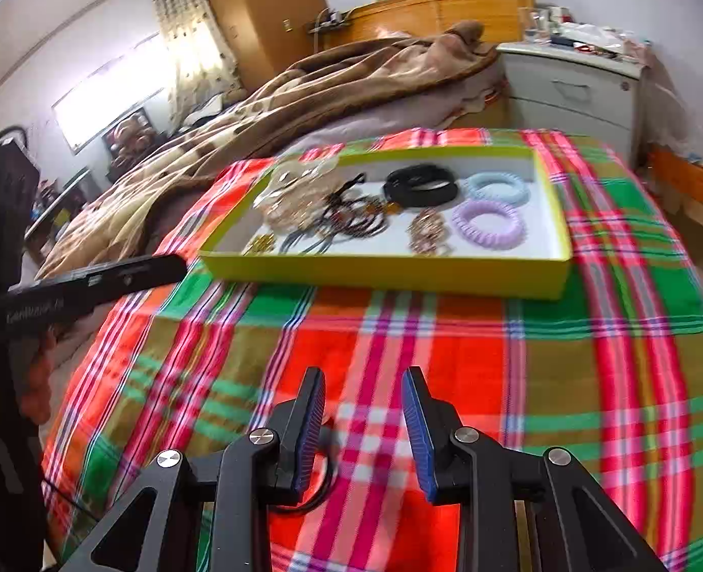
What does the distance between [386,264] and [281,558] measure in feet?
0.558

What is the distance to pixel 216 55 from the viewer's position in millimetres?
1841

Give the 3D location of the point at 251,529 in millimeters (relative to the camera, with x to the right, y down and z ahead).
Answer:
(-20, 47, 45)

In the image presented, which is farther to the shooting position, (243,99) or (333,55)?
(243,99)

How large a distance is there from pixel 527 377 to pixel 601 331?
0.057 metres

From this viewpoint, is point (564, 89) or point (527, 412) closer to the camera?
point (527, 412)

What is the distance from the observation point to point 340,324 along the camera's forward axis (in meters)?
0.194

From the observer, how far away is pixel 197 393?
0.188 meters

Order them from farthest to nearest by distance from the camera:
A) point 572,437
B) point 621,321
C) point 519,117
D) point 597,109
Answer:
point 519,117
point 597,109
point 621,321
point 572,437

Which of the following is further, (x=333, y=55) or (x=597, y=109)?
(x=333, y=55)

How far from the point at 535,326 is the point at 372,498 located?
125 mm

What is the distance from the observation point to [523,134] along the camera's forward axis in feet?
1.014

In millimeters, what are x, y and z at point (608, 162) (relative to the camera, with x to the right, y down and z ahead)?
(278, -140, 235)

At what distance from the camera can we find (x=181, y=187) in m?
0.521

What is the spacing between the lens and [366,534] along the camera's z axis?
0.108m

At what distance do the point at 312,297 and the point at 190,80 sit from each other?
2.661 metres

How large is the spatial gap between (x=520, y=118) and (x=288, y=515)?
99.2 cm

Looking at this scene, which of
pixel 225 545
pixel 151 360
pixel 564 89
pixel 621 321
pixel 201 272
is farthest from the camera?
pixel 564 89

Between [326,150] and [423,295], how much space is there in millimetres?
303

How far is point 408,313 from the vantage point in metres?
0.186

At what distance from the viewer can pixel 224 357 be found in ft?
0.669

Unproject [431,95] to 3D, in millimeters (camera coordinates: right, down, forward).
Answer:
(181, -447, 615)

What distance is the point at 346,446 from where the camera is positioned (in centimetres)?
14.1
